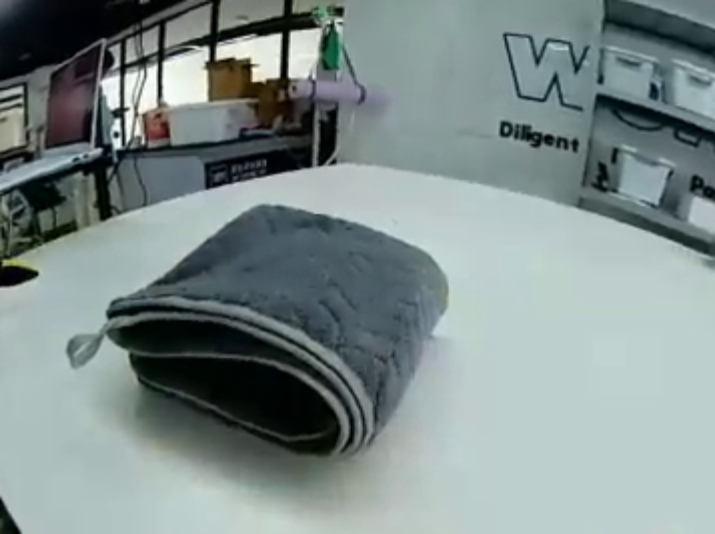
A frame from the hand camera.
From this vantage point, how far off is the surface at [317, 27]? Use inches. ~135in.
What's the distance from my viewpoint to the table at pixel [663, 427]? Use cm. ~24cm.
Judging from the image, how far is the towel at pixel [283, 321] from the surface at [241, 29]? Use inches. ~183in.
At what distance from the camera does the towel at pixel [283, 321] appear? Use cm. ~18cm.
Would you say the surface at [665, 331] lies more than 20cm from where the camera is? Yes.
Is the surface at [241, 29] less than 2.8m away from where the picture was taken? No.
